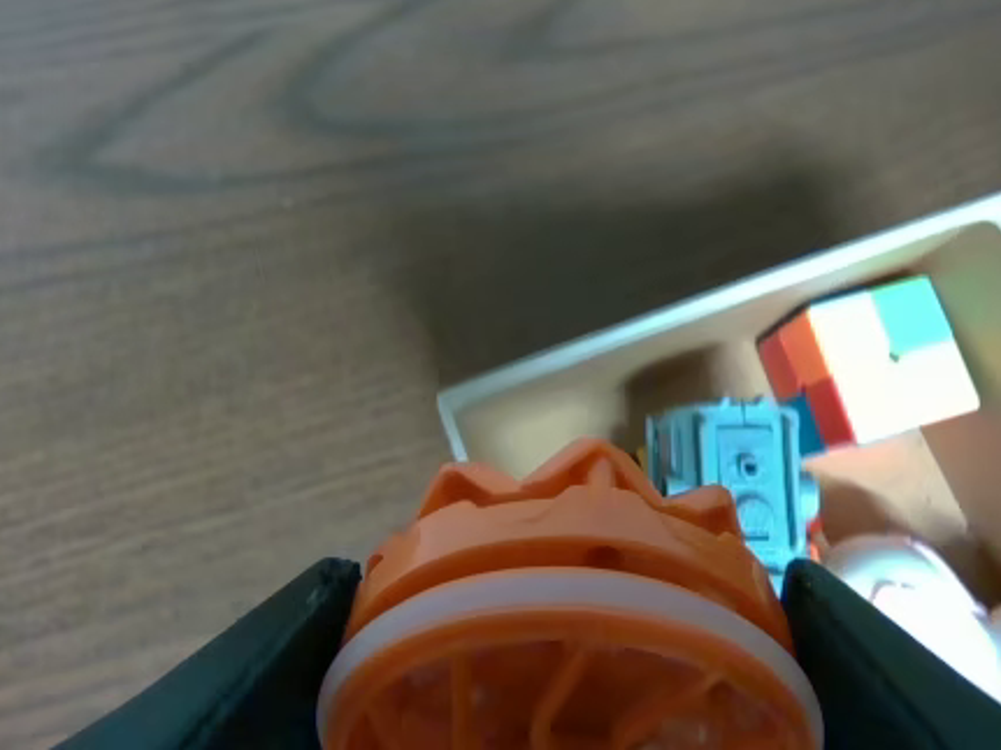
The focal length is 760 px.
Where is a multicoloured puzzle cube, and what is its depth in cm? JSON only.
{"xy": [862, 358], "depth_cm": 26.0}
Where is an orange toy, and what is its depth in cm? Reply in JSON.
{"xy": [567, 625], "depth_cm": 6.9}
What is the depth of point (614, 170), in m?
0.330
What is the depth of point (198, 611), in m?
0.265
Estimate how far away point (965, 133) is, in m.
0.357
